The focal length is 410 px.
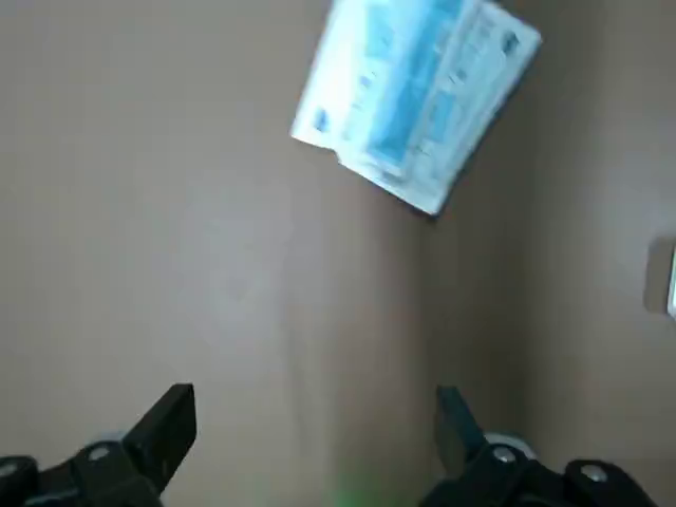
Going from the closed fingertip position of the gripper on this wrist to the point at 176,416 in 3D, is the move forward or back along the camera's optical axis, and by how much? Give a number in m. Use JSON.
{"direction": "back", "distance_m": 0.029}

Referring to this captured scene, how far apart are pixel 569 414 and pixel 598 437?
0.226ft

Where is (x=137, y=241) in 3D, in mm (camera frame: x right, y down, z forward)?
(-256, -23, 518)

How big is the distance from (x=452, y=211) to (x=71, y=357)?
1.806ft

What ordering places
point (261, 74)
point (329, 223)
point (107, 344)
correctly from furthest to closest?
point (107, 344) > point (329, 223) > point (261, 74)

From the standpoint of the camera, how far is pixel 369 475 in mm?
635

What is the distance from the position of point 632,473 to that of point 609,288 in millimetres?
331

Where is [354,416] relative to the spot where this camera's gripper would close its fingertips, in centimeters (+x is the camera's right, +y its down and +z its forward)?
(3.0, 18.2, 44.7)

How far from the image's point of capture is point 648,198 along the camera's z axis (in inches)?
20.79

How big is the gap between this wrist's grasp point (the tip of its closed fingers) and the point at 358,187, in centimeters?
38.2

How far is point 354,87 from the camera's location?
45.7cm

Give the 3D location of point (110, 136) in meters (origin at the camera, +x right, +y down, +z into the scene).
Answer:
(-0.272, -0.145, 0.481)

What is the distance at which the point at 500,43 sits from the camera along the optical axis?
461 mm

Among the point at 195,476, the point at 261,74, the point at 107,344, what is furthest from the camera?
the point at 195,476

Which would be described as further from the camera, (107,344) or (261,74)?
(107,344)

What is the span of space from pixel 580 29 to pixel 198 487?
80.9cm

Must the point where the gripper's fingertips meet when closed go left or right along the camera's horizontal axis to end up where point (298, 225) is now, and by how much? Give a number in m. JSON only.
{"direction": "left", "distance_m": 0.044}

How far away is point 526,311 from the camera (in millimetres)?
566

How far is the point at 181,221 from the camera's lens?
513 millimetres

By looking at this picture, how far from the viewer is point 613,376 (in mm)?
602

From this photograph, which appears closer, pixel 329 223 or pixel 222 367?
pixel 329 223

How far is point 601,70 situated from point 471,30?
17.0cm

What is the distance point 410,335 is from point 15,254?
52.5 cm

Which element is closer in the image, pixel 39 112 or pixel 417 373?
pixel 39 112

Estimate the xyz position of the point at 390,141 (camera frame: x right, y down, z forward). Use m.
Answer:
(0.058, -0.137, 0.473)

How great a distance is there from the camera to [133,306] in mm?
542

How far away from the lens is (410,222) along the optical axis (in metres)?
0.53
